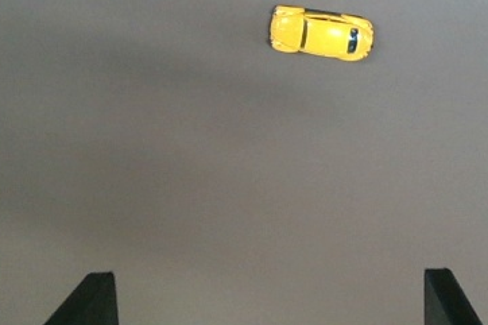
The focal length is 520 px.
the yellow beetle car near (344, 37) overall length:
10.5 centimetres.
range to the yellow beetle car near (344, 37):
51.2 centimetres.
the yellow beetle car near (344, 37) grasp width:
4.4 centimetres.
